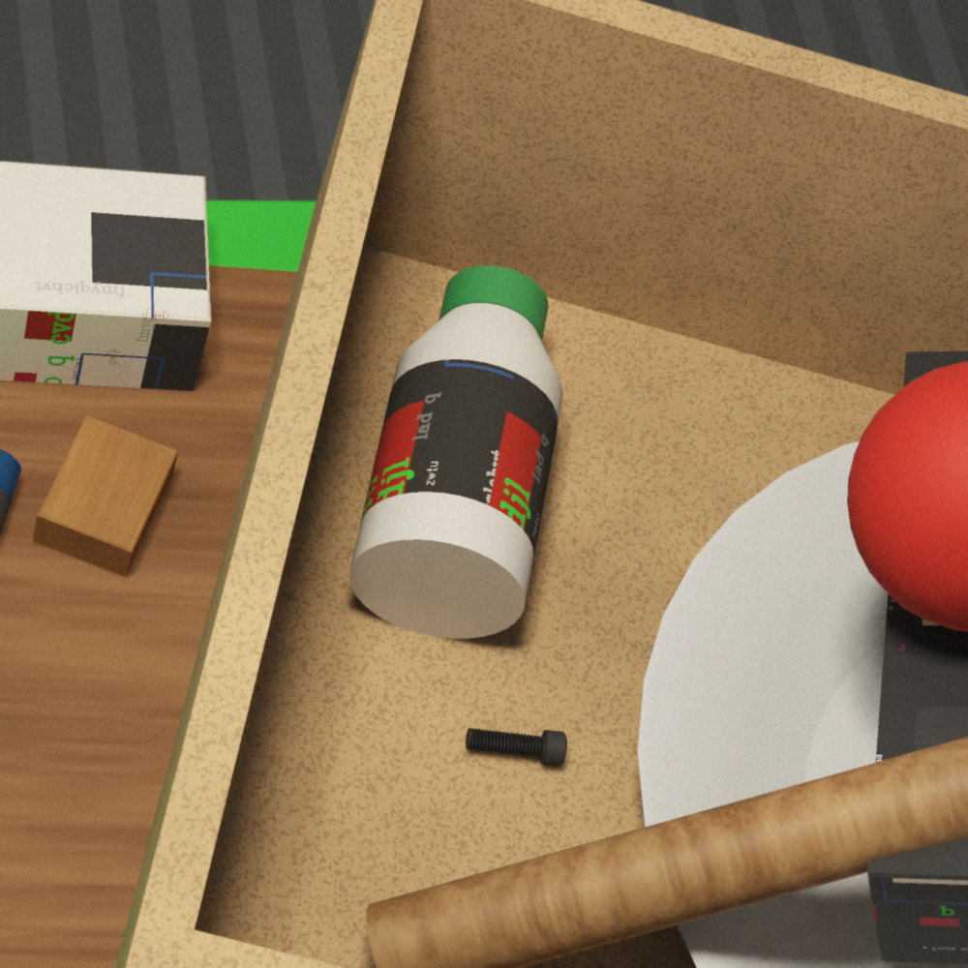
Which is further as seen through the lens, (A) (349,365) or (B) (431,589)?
(A) (349,365)

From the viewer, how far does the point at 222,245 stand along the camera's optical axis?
2.592 feet

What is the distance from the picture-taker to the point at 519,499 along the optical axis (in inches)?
28.00

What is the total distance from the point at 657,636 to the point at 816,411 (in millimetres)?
117

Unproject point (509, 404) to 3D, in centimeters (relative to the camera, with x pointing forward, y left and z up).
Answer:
(72.2, -0.7, 2.1)

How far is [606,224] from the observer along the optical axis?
2.534 feet

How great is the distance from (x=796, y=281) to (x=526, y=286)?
0.082m

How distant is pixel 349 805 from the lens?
0.699m

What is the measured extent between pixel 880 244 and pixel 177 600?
0.222 meters

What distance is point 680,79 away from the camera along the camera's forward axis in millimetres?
719

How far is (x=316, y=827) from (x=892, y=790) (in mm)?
151

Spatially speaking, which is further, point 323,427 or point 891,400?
point 323,427

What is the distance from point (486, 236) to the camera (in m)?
0.786

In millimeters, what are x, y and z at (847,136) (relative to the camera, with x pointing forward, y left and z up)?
(727, -98, 94)

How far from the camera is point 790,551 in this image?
75.4 cm

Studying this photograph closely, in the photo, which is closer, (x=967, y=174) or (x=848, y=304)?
(x=967, y=174)

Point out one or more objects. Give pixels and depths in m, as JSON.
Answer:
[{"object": "bolt", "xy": [521, 744], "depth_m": 0.713}, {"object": "block", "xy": [105, 496], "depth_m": 0.718}]

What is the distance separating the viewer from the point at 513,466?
71.4 centimetres
